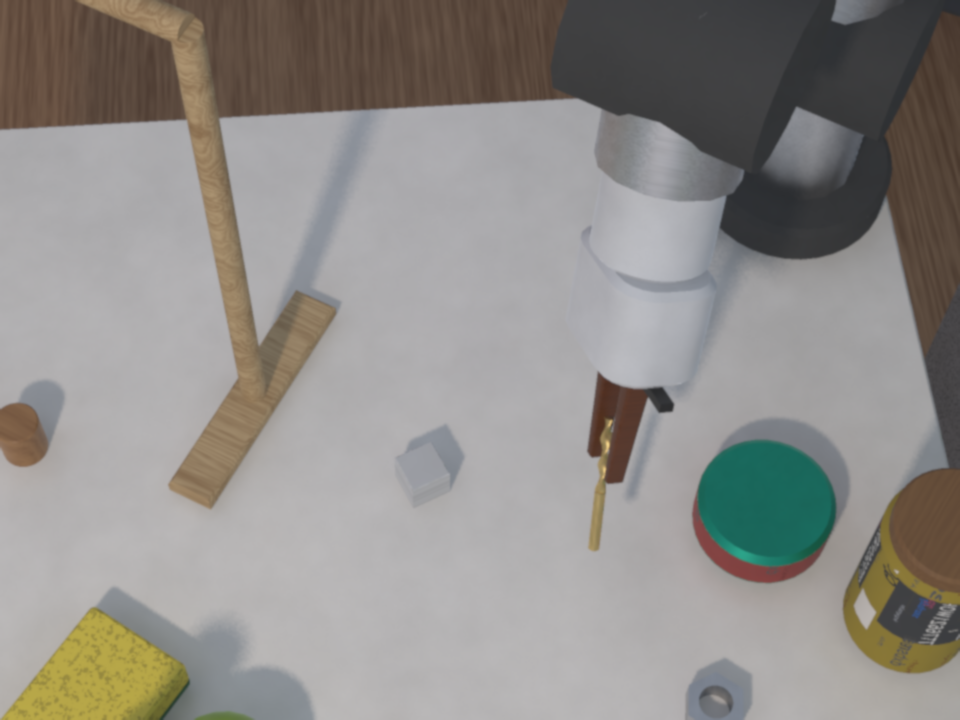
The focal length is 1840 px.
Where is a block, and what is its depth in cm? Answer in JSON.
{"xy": [422, 474], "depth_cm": 113.0}
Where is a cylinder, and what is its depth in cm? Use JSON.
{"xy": [22, 435], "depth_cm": 112.8}
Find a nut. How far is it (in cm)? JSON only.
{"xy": [717, 689], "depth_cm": 108.1}
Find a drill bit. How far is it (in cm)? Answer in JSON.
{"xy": [600, 490], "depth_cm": 104.9}
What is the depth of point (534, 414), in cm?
118.1
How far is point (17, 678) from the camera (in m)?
1.088
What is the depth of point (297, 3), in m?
2.188
